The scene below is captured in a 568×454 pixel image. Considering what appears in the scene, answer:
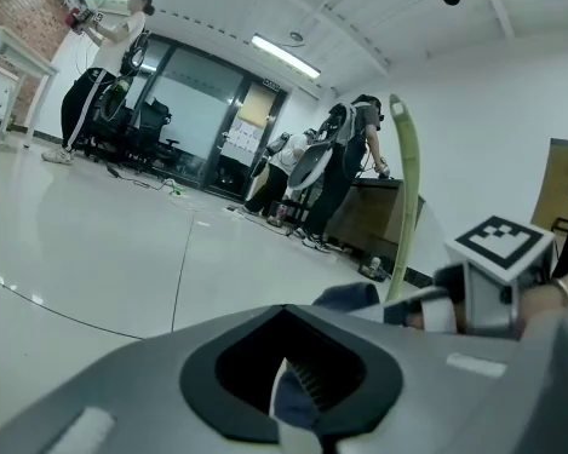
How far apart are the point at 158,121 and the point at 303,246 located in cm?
269.0

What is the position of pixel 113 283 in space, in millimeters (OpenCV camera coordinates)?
(-300, 105, 244)

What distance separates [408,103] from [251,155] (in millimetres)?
2723

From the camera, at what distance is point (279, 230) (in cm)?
172.9

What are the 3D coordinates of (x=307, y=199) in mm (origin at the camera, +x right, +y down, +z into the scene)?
(296, -357, 2307)

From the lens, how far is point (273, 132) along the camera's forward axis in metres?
3.265

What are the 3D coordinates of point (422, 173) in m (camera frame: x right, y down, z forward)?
(1.348, -0.504, 1.502)

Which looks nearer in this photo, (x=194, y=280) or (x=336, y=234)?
(x=194, y=280)

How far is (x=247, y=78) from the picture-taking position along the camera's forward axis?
293.9cm

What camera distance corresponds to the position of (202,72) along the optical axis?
2.611 meters

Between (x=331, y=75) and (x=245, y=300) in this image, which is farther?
(x=331, y=75)

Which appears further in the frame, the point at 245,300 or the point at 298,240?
the point at 298,240

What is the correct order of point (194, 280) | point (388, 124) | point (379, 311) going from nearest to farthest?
point (379, 311) < point (194, 280) < point (388, 124)

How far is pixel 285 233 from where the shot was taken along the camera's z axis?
5.637ft

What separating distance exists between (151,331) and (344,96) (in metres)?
4.007

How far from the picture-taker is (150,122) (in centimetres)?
198.9

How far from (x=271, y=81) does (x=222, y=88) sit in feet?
3.353

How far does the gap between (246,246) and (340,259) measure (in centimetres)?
83.3

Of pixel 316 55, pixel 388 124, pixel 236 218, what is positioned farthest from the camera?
pixel 316 55

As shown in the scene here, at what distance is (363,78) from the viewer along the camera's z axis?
247.9 centimetres

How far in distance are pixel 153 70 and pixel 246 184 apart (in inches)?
112.85

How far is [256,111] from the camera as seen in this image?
3.177 metres

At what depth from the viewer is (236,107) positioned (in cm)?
301.9
